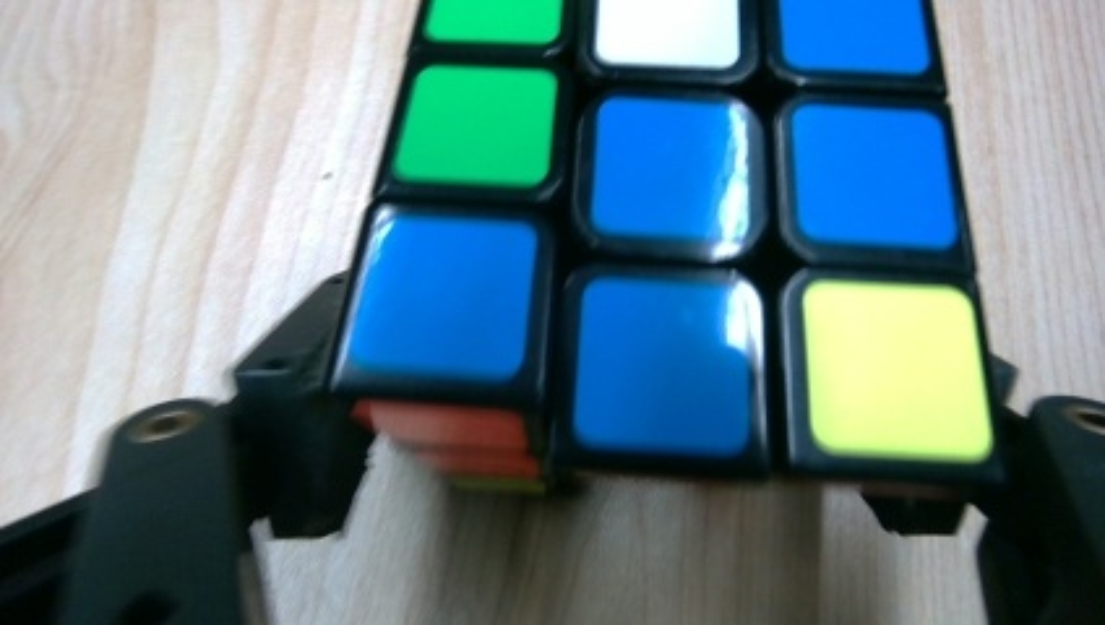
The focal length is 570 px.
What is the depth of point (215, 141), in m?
0.129
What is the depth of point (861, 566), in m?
0.093
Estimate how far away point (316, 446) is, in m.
0.063
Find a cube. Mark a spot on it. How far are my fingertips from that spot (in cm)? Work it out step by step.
Where the fingertips would meet: pixel (602, 322), depth ≈ 11.2 cm
Cube: pixel (668, 204), depth ≈ 6.1 cm
Ahead = object depth − fingertip depth = 6.1 − 11.2 = -5.1 cm
Right of the fingertips ≈ 0.3 cm
Down from the fingertips ≈ -1.4 cm
Straight-line distance = √(ahead² + right² + down²) = √((-5.1)² + 0.3² + (-1.4)²) = 5.3 cm
